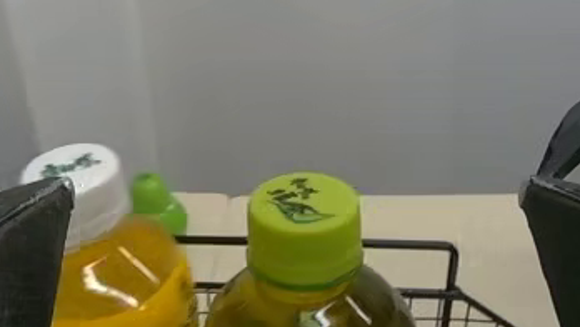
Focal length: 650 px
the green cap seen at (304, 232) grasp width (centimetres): 2.9
